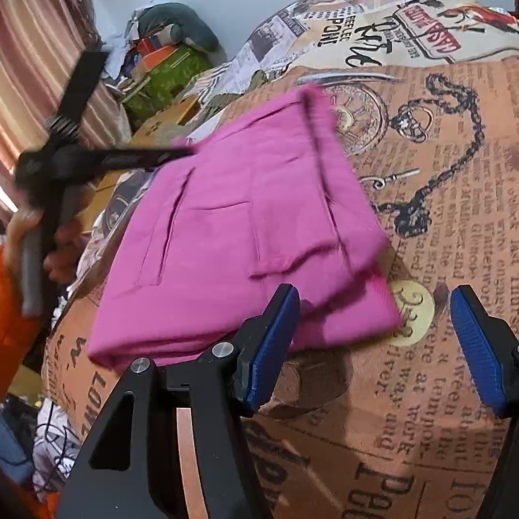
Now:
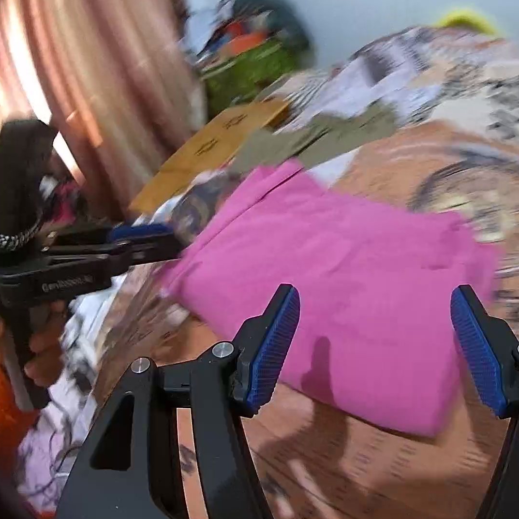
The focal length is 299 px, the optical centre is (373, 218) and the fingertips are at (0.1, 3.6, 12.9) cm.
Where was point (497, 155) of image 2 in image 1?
[348, 76]
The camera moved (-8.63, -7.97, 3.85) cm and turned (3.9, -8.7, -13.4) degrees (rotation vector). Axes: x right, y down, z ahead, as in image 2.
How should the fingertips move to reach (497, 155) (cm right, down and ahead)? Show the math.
In image 1: (348, 76)
Lens distortion: too large to triangulate
Estimated depth ≈ 30.5 cm
Right of the camera ≈ 13.7 cm
Down from the camera ≈ -6.9 cm
From the fingertips = (right, down, depth) − fingertips = (13.7, -6.9, 30.5) − (0.1, 3.6, 12.9) = (13.6, -10.5, 17.6) cm
Would the fingertips close on that exact spot? no
